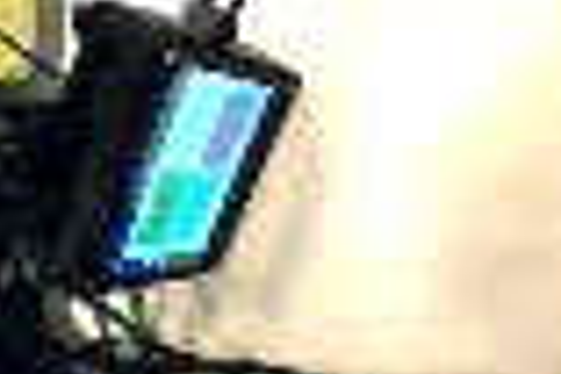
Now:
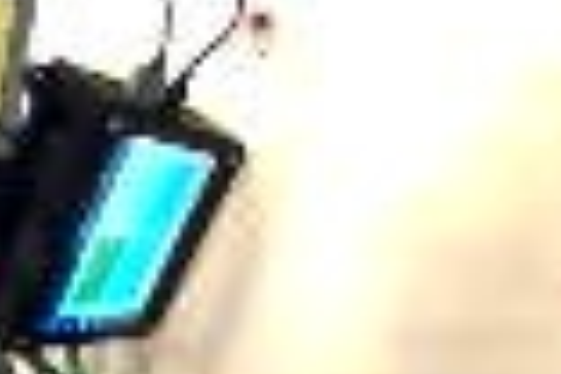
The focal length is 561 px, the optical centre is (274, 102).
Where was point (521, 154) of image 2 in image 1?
out of view
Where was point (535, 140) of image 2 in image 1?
out of view
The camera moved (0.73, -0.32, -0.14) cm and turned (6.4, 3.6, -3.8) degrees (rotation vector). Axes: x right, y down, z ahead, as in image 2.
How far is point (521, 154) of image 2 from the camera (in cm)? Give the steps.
Same point in image 1: out of view, so can't triangulate
Depth: about 23.1 cm
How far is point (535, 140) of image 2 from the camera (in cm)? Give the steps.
Same point in image 1: out of view, so can't triangulate
Depth: about 22.9 cm
